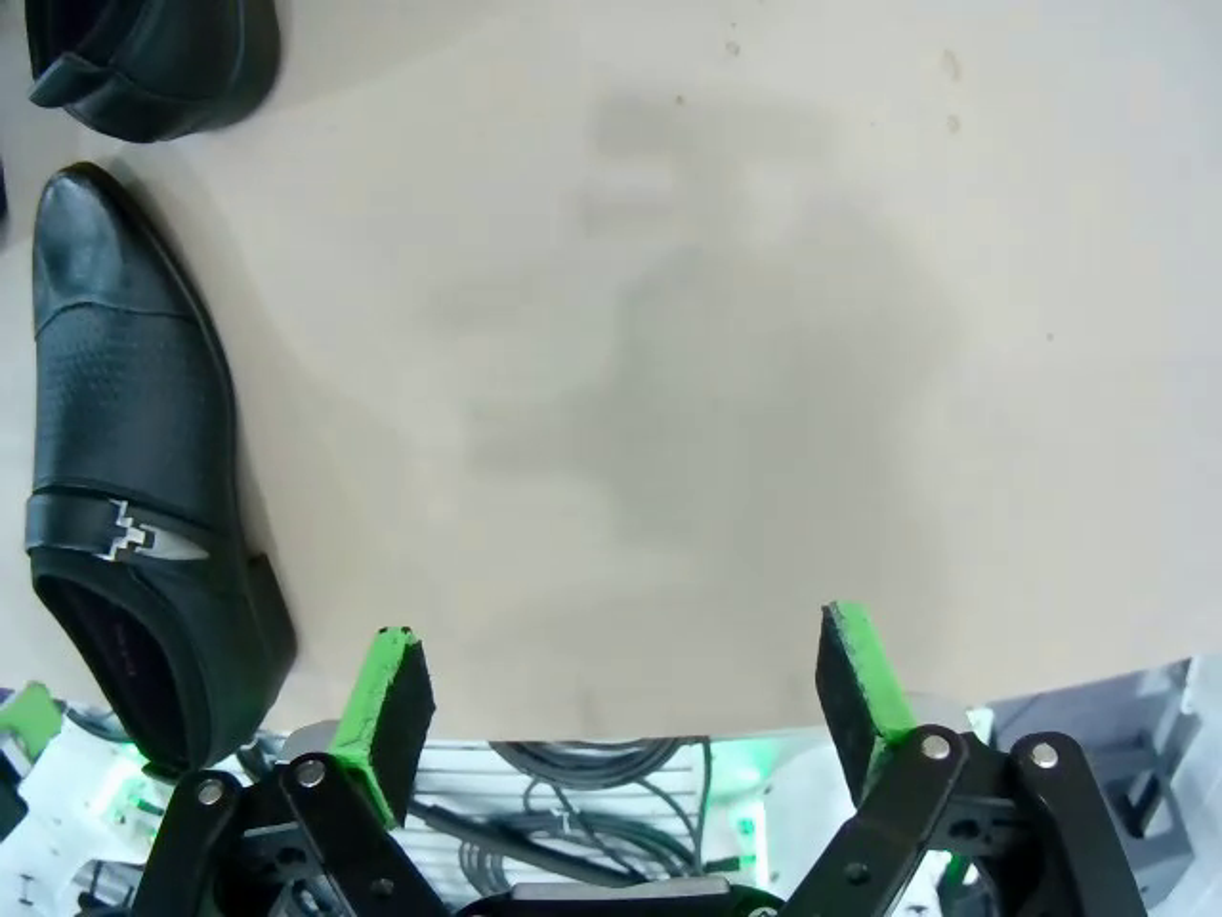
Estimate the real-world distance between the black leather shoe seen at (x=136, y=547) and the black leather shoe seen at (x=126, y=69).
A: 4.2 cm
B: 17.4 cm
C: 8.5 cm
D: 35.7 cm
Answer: B
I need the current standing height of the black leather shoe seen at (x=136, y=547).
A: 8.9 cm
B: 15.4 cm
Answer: A
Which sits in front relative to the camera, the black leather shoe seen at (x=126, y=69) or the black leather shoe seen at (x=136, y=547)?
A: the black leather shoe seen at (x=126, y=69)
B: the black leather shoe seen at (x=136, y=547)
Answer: A
